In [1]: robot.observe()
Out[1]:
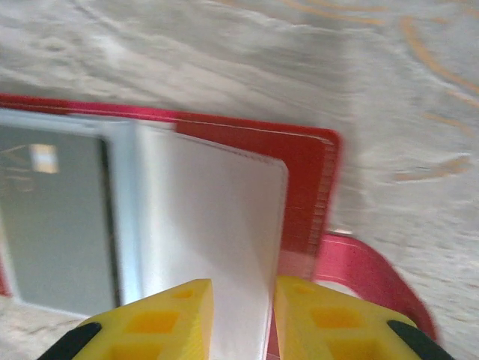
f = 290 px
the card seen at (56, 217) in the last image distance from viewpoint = 12.1 centimetres.
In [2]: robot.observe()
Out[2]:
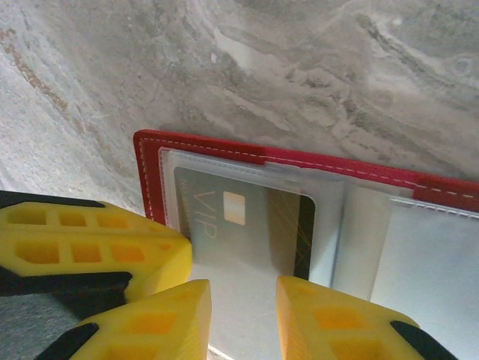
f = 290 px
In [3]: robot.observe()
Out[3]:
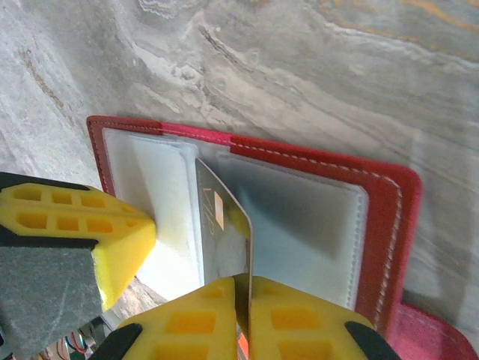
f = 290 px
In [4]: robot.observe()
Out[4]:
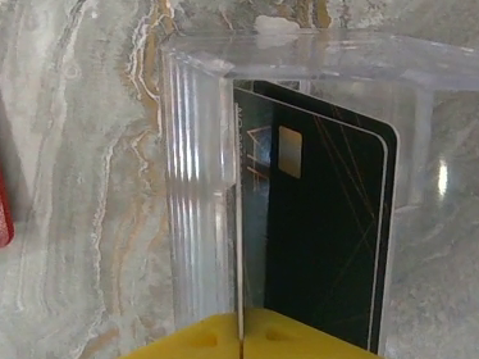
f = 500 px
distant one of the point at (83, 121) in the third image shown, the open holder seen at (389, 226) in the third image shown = The point at (83, 121) in the third image shown.
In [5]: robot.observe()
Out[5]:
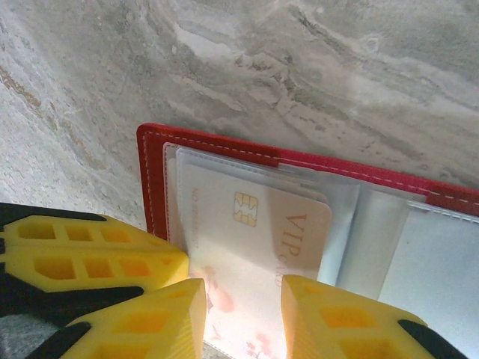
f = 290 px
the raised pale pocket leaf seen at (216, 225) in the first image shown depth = 11.3 centimetres.
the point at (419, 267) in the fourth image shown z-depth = 16.2 centimetres.
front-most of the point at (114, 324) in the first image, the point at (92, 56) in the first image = The point at (114, 324) in the first image.
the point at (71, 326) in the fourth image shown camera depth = 16.8 centimetres.
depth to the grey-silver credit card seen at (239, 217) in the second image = 9.7 centimetres.
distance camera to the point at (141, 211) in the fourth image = 15.3 centimetres.
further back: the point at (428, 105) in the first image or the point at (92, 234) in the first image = The point at (92, 234) in the first image.
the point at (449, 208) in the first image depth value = 10.3 centimetres.
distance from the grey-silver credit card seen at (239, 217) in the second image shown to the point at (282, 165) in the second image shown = 2.3 centimetres.
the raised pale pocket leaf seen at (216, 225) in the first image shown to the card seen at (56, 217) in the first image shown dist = 6.8 centimetres.
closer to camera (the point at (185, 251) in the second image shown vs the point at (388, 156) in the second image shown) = The point at (388, 156) in the second image shown.
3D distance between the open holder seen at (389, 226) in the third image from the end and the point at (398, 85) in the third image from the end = 3.5 centimetres.
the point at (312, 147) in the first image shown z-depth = 10.2 centimetres.
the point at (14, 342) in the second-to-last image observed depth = 17.0 centimetres.
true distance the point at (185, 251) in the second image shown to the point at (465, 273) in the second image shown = 8.5 centimetres.
